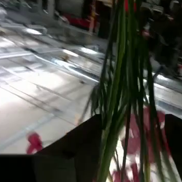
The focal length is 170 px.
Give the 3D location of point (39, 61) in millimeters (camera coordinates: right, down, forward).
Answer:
(-1384, -803, 4848)

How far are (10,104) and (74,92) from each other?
1320 mm

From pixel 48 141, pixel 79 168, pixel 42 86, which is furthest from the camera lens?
pixel 42 86

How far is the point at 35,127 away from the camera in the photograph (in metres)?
3.069

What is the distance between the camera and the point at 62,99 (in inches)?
148.84

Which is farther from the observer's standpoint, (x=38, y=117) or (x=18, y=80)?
(x=18, y=80)

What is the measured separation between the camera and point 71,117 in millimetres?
3396

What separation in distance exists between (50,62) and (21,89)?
130.4cm

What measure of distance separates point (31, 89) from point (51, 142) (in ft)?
4.945

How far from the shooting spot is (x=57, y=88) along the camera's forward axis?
4060 millimetres

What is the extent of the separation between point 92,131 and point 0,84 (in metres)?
4.201

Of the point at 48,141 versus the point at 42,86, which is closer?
the point at 48,141

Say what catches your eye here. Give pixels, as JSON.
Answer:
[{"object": "stems", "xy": [123, 91]}]

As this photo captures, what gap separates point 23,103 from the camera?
11.535ft

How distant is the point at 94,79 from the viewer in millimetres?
4447

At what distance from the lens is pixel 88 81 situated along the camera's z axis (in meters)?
4.473

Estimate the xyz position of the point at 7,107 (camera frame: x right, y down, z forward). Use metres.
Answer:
(-1.532, 0.307, 3.353)

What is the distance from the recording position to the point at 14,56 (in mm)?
4592
